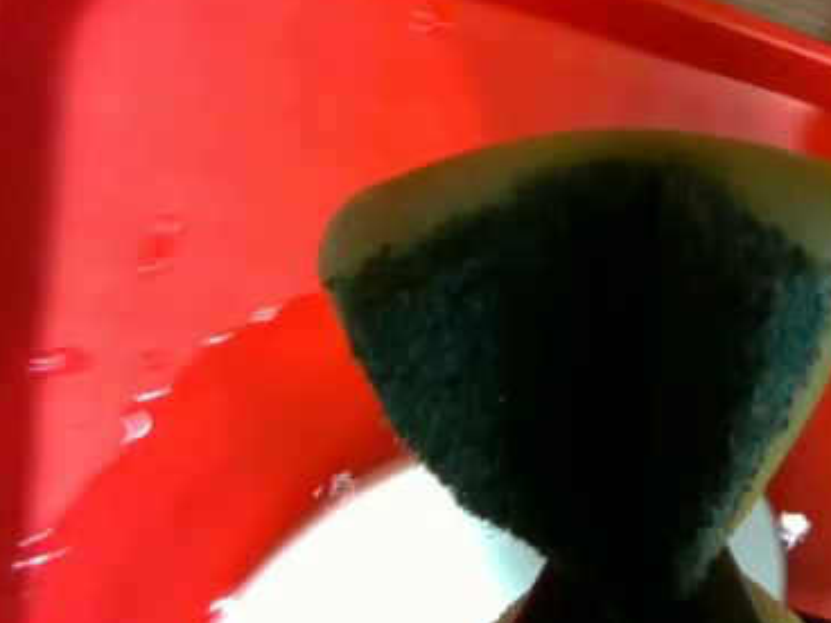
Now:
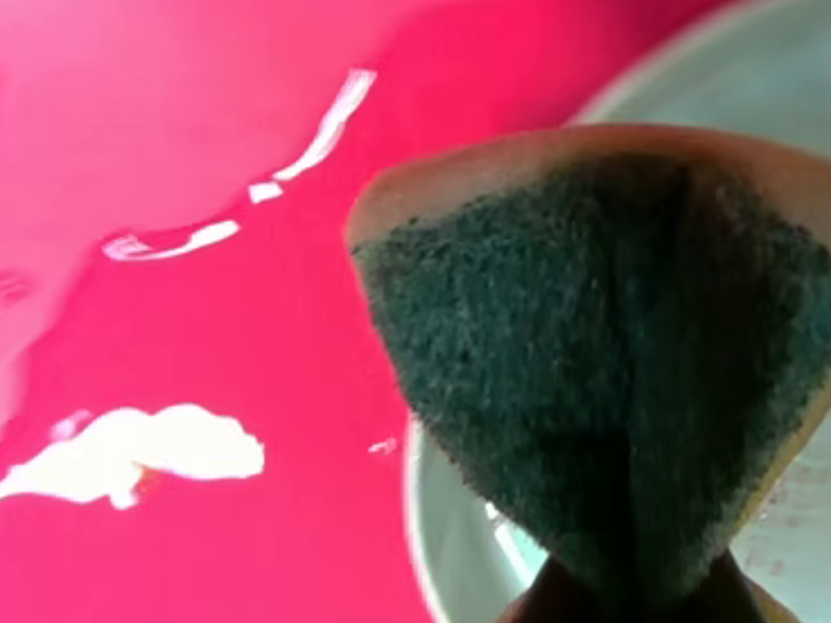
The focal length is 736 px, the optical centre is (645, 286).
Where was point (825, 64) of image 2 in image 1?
hidden
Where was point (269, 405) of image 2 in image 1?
[302, 450]
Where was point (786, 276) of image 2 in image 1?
moved
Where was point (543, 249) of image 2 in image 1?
moved
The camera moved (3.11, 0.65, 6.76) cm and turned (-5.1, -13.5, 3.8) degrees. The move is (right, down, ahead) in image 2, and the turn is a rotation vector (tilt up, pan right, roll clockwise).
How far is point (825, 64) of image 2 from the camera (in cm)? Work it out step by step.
Same point in image 1: hidden, so can't triangulate
Depth by eye ≈ 13.4 cm
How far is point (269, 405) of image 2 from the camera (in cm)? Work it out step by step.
Same point in image 1: (302, 450)
Lens distortion: small
Corrected for the turn = (302, 450) rotated by (5.1, 13.5, -3.8) degrees = (507, 388)
Parallax in x = 507 − 269 = 238 px
Pixels from centre = 507 − 645 = -138 px
Depth = (focal length × move right − pixels from centre × move ahead) ÷ parallax = (736 × 3.11 − (-138) × 6.76) ÷ 238 = (2288.96 − (-932.88)) ÷ 238 = 3221.84 ÷ 238 = 13.5 cm
